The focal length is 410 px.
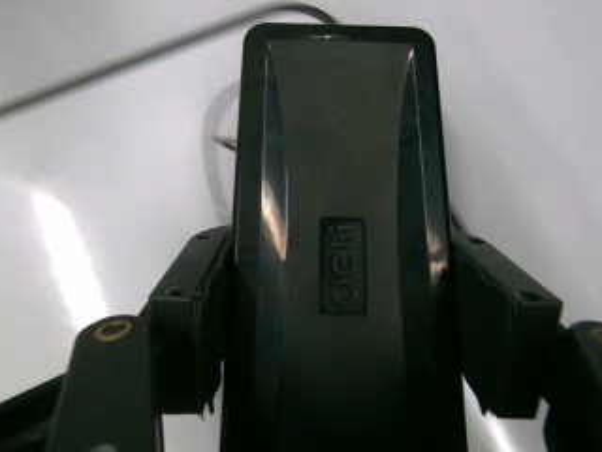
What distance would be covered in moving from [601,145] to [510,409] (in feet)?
0.375

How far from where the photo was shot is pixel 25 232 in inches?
4.68

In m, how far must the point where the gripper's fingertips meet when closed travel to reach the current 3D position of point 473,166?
0.060

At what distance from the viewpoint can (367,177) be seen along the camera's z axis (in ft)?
0.275

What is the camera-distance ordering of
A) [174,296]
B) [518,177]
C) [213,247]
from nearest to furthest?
[174,296]
[213,247]
[518,177]

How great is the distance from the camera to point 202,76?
135 millimetres

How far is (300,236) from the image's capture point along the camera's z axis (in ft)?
0.266

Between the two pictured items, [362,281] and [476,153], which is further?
[476,153]

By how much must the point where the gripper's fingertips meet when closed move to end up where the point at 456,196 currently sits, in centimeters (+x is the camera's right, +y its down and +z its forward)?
(4.3, -1.6, 1.9)

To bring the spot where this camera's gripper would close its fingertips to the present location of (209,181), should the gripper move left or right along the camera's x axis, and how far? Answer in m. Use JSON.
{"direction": "left", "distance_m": 0.035}

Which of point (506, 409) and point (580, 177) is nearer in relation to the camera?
point (506, 409)

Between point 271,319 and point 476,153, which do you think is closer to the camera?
point 271,319

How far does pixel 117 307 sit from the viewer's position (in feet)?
0.376

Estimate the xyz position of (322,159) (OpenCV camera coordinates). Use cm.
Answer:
(0.4, -1.4, 8.4)

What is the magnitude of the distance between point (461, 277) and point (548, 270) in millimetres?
67

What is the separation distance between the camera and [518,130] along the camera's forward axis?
0.139 m

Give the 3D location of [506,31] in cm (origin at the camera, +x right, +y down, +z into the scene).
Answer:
(7.5, -7.1, 14.9)

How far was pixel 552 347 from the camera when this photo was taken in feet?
0.208

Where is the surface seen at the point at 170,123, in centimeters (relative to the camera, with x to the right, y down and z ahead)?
(-4.2, -3.3, 13.0)

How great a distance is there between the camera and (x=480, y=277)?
72 millimetres

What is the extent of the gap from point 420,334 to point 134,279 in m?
0.081

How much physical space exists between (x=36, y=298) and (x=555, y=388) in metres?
0.125

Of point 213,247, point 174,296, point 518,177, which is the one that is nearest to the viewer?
point 174,296

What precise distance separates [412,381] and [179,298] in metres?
0.045

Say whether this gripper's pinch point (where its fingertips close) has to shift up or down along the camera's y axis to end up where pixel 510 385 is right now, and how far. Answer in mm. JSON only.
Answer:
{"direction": "down", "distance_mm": 19}

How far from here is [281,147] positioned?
3.34 inches

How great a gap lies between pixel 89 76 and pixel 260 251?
100 mm
